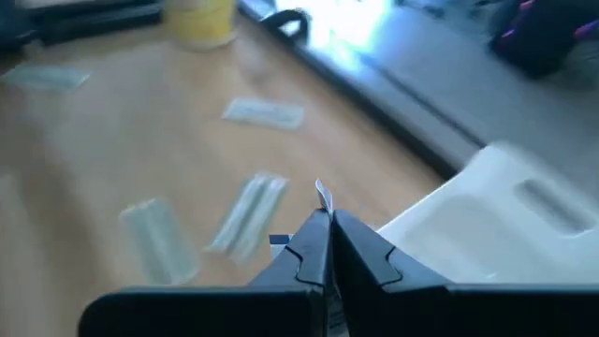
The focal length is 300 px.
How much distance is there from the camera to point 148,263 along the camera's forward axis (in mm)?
246

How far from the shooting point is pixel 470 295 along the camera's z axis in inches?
1.36

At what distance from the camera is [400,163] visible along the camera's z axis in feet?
1.142

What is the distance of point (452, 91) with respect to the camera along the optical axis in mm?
1845

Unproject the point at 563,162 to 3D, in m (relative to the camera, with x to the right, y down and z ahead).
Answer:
(1.352, -0.036, 1.572)

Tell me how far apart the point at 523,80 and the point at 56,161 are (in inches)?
97.65

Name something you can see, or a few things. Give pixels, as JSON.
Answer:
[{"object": "held packet", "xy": [323, 196]}]

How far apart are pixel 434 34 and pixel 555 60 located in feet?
2.586

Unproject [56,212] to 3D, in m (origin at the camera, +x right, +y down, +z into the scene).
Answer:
(-0.220, 0.038, 0.264)

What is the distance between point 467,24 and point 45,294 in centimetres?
284.8

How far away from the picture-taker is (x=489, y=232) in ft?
0.969

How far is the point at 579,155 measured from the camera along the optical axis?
1.617m

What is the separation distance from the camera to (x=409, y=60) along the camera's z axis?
2018mm

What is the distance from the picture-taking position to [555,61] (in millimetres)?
1863

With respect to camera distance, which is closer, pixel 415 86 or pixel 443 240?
pixel 443 240

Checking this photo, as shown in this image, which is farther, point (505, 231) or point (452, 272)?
point (505, 231)

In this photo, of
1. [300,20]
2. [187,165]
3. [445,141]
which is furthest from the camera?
[445,141]

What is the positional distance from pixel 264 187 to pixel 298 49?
25.6 centimetres
